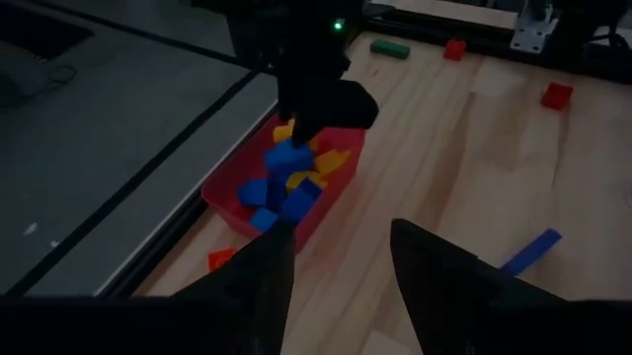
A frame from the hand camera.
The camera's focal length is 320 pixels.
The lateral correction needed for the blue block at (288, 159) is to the left.
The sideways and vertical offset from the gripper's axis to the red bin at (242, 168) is 10.7 centimetres left and 6.9 centimetres down.
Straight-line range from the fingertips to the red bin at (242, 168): 31.6 centimetres.
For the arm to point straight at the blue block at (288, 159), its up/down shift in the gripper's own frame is 5.3 centimetres down.
